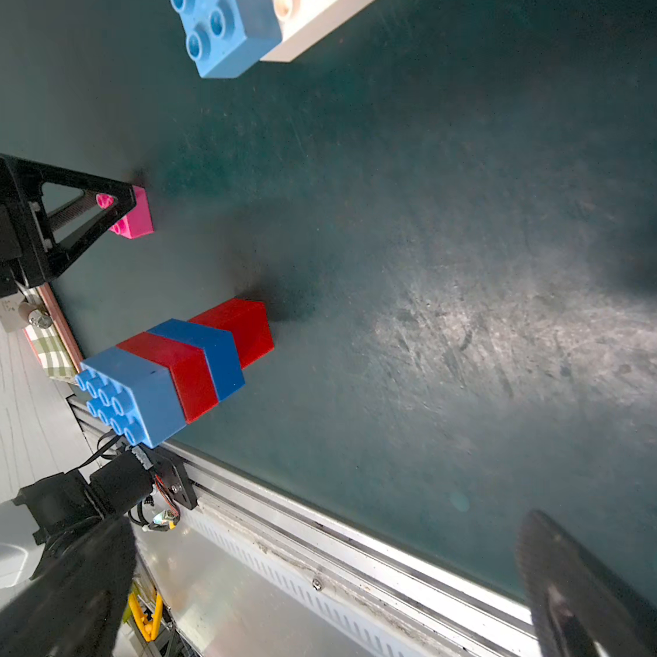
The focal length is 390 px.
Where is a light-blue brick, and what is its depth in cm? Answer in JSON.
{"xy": [220, 3], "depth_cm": 14.2}
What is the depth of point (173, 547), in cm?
60.4
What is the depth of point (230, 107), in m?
0.212
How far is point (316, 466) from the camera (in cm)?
27.9
